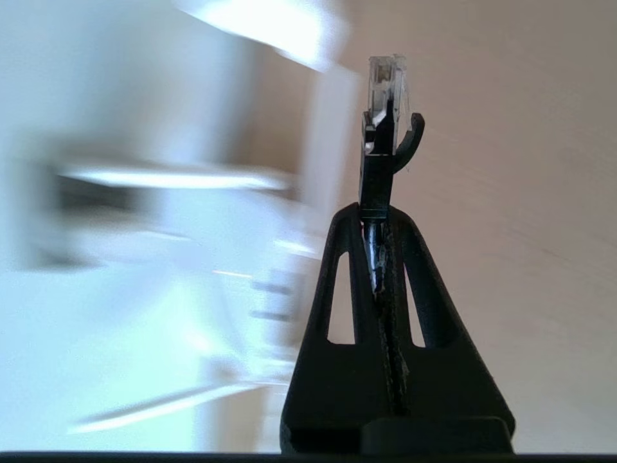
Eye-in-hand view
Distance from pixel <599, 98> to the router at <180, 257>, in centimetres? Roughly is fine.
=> 36 centimetres
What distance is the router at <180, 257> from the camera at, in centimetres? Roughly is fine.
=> 41 centimetres
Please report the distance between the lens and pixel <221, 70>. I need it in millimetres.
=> 408 millimetres
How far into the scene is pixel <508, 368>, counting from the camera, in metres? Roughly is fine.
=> 0.31 metres
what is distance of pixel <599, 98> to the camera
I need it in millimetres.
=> 248 millimetres
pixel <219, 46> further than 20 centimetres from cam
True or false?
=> true
